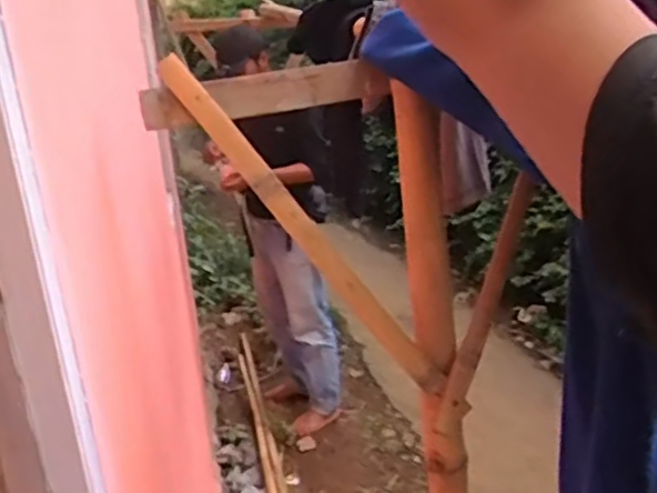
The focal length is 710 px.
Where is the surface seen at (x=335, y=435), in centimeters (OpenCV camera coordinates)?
(2.5, 69.0, 263.2)

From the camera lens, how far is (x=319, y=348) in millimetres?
2686

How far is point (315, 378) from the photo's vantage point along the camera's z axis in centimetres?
277.3

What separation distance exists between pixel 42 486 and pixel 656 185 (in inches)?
17.42

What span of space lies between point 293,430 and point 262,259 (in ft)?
2.092

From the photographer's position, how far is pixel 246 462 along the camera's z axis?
247.4cm

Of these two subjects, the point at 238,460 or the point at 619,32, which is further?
the point at 238,460

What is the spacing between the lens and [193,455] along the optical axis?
2.349 m

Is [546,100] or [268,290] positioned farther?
[268,290]

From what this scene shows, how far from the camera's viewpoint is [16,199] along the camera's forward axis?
1.466 ft

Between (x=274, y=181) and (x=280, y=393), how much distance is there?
209.6cm

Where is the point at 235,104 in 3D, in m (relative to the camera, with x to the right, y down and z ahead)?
(-0.114, -0.173, 0.867)

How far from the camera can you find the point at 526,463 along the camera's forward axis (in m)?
2.569

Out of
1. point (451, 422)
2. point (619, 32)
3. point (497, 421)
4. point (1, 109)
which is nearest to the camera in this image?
point (619, 32)

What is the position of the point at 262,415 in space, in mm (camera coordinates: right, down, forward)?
(-249, 635, 2694)

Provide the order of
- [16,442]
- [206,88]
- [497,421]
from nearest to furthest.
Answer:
[16,442]
[206,88]
[497,421]

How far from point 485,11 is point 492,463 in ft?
8.053

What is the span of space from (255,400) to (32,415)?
94.65 inches

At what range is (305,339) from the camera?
2.615 m

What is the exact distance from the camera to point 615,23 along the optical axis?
0.928 feet

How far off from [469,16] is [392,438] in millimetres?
2473

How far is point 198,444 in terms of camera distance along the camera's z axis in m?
2.457

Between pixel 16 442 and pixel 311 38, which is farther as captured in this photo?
pixel 311 38
